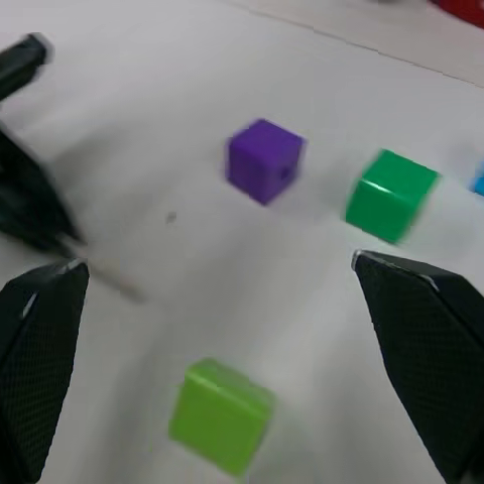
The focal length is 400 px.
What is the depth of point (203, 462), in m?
0.13
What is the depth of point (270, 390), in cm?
14.4
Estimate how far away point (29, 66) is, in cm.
16.9
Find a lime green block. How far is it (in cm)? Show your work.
Position in the image: (219, 415)
Endpoints: (178, 393), (262, 438)
Span in the image = sqrt((262 - 178)**2 + (438 - 393)**2) = 95 px
Physical span ~ 3.0 cm
Distance from the camera = focal length * physical span / span in the image = 400 * 3.0 / 95 = 12.6 cm
